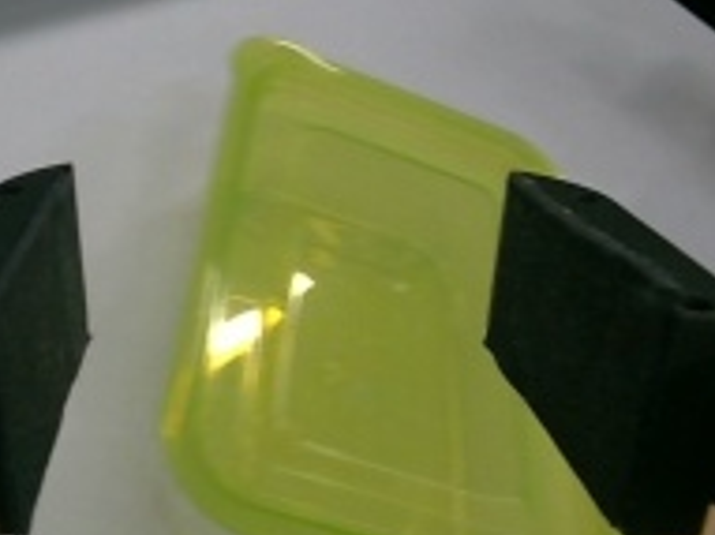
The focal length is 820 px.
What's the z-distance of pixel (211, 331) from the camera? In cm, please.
23.2 centimeters.
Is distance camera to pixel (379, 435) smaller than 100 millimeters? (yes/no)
No.
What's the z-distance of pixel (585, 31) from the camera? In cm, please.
45.5 centimeters.
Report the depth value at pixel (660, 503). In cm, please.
9.0 centimeters.
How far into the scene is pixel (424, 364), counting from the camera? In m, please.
0.261 meters.
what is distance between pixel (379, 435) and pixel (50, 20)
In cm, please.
18.5 centimeters.
